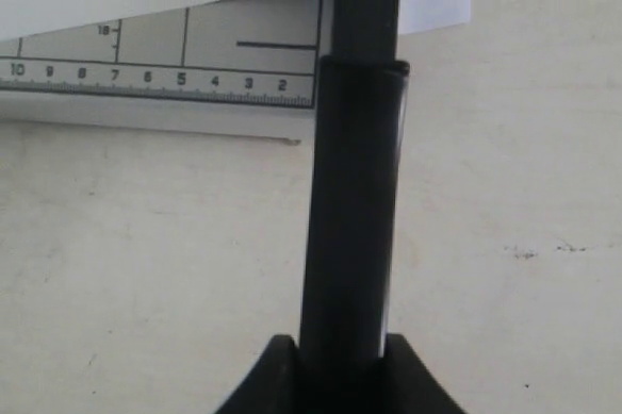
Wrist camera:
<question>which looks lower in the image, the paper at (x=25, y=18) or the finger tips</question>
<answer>the finger tips</answer>
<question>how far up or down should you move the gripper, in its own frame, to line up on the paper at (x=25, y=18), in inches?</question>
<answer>up: 3.1 in</answer>
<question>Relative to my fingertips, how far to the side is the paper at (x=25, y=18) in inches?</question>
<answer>left: 3.7 in</answer>
